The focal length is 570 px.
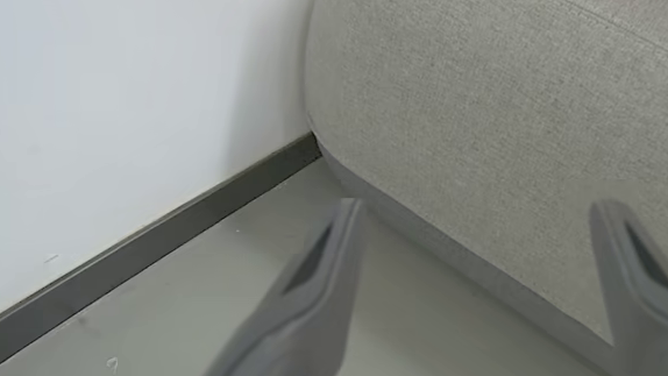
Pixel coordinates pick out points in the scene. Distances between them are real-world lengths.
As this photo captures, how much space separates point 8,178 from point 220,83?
0.170 metres

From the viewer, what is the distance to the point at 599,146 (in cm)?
34.6

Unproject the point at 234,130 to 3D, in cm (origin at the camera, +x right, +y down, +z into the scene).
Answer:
(-9.2, -5.6, 59.1)

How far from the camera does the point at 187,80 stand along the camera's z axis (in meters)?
0.510

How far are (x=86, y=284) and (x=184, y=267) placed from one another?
82mm

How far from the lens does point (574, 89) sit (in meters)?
0.346

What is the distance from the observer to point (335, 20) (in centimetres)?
46.9

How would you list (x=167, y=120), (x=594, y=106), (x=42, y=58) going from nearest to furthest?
(x=594, y=106) → (x=42, y=58) → (x=167, y=120)

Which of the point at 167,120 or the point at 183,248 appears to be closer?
the point at 167,120

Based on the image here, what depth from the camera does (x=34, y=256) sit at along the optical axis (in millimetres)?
512

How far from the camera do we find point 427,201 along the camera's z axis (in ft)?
1.594

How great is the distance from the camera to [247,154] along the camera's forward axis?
2.049 feet

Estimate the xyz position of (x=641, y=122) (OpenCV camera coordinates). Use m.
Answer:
(0.190, -0.039, 0.323)

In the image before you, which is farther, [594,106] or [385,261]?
[385,261]

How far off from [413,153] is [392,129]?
0.026m

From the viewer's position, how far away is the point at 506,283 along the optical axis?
1.612 feet

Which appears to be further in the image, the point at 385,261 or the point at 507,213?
the point at 385,261

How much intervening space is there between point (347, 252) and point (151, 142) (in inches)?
17.96

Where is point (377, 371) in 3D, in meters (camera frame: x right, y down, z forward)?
(0.041, 0.164, 0.532)

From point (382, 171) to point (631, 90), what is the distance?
23.9 cm

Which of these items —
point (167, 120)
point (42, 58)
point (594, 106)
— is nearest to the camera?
point (594, 106)

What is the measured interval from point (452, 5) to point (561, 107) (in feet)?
0.351

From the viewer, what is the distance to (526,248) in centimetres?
43.0
